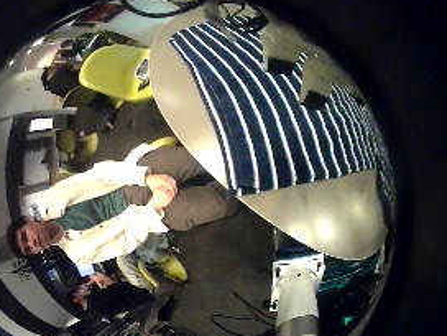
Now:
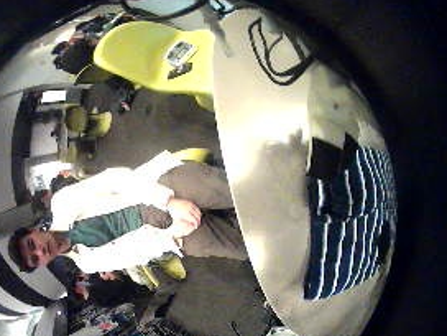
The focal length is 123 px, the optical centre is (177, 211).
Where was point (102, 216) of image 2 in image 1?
[90, 201]
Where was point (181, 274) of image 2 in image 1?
[182, 275]
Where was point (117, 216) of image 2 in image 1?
[104, 200]
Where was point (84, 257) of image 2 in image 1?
[74, 243]
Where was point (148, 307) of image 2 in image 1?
[151, 311]
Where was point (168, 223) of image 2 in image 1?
[149, 197]
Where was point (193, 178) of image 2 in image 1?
[166, 153]
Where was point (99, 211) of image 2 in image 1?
[87, 196]
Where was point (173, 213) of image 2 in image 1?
[151, 185]
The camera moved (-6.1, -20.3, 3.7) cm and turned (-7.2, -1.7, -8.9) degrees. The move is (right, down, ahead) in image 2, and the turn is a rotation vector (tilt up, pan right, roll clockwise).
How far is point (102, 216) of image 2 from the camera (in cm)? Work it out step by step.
In image 1: (90, 201)
Lens distortion: too large to triangulate
Estimated depth ≈ 48.9 cm
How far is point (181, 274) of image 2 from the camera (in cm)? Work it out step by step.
In image 1: (182, 275)
Lens distortion: too large to triangulate
Estimated depth ≈ 145.1 cm
